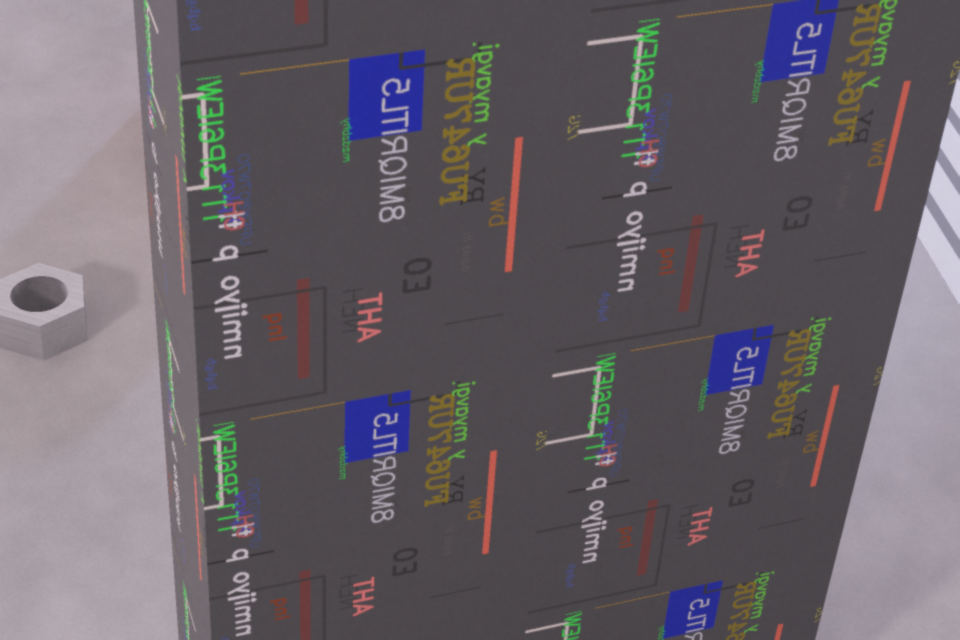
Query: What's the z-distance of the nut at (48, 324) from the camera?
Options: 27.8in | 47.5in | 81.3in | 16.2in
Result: 27.8in
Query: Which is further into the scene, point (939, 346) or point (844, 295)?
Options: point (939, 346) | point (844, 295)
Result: point (939, 346)
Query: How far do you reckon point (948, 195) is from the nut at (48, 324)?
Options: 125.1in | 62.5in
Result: 62.5in
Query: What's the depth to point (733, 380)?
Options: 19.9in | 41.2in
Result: 19.9in
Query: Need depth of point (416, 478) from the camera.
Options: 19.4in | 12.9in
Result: 19.4in
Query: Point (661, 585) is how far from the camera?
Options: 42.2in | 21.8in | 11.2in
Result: 21.8in
